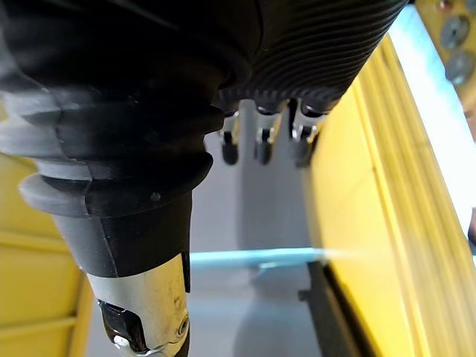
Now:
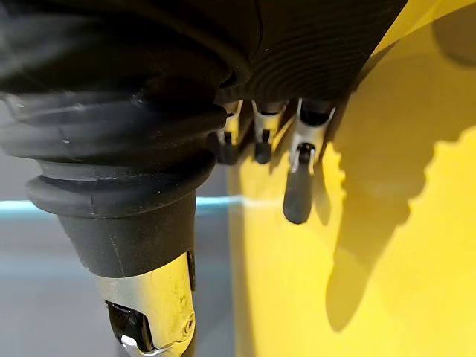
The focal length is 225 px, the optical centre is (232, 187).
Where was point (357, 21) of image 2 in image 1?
on the gripper
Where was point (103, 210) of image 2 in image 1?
on the gripper
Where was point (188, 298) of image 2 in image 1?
on the gripper
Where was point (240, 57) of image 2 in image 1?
on the gripper
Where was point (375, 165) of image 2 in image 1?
out of view
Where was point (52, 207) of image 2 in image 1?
on the gripper
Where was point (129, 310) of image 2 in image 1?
on the gripper
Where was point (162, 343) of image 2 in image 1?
moved
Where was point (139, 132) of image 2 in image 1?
on the gripper
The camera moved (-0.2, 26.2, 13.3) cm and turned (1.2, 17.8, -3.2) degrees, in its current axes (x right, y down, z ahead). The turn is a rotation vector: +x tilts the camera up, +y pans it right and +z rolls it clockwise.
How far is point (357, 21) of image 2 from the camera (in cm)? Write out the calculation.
Same point in image 1: it moves with the camera, so can't triangulate
Estimated depth: about 7.6 cm
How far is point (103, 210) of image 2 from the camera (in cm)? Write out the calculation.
Same point in image 1: it moves with the camera, so can't triangulate
Estimated depth: about 6.3 cm
